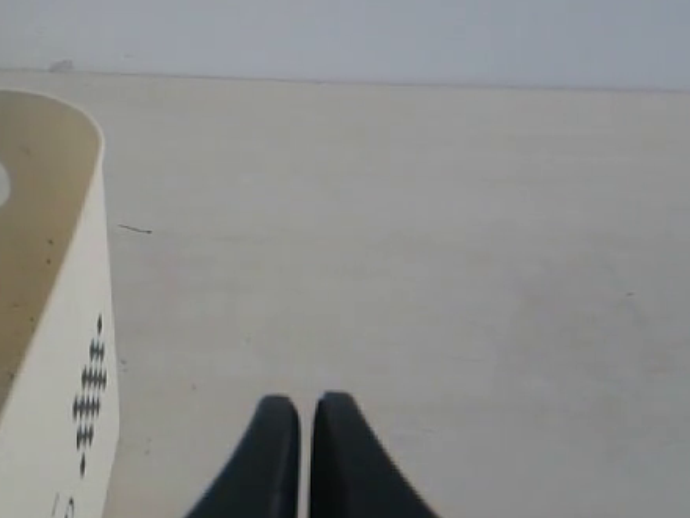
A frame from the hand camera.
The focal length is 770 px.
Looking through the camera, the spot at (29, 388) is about 18.0cm away.
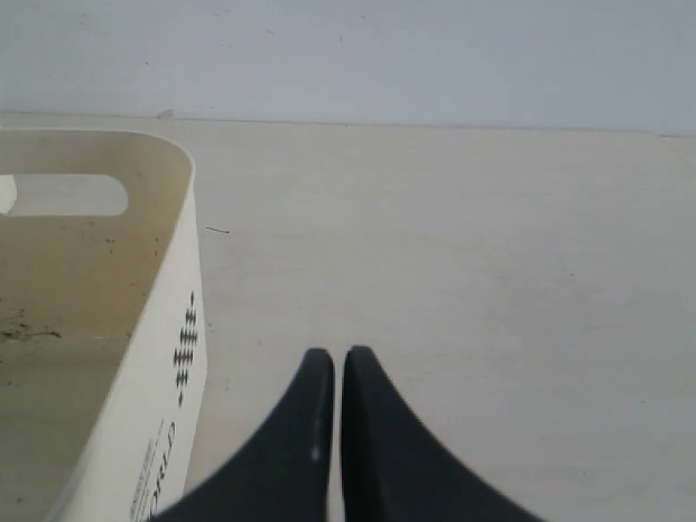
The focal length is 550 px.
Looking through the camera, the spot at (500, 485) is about 29.5cm away.
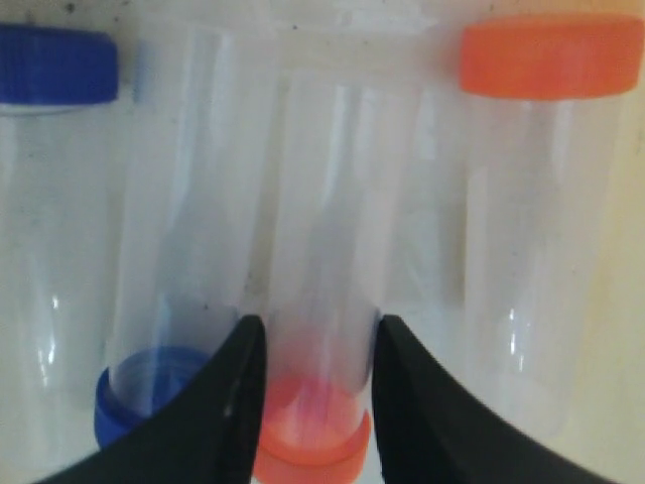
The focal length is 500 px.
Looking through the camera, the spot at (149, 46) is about 10.5cm away.
